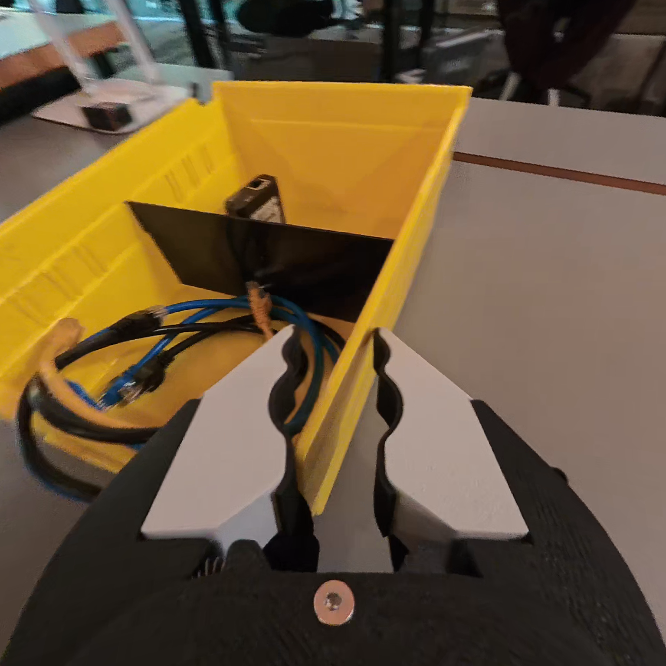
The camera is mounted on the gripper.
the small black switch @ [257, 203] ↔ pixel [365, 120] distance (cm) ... 10.4
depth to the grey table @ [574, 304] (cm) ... 25.8
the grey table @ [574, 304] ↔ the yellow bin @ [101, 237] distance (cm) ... 32.9
